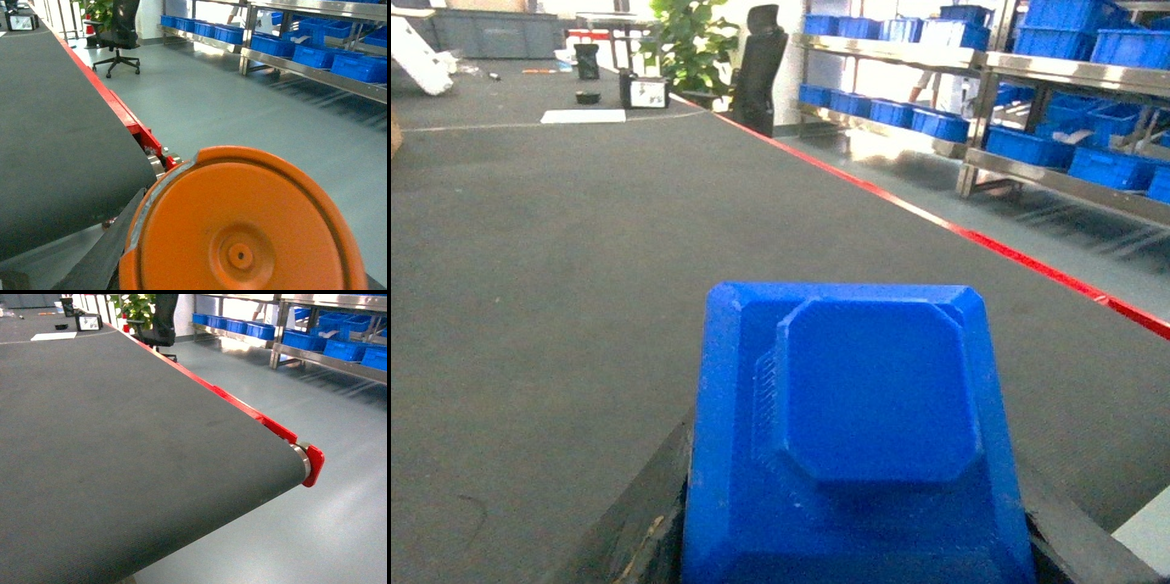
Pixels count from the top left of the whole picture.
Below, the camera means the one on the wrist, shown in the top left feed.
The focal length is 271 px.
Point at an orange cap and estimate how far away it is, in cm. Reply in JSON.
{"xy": [245, 226], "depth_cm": 7.2}
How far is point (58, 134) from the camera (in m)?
0.566
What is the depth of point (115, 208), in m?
0.456
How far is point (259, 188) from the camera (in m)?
0.069
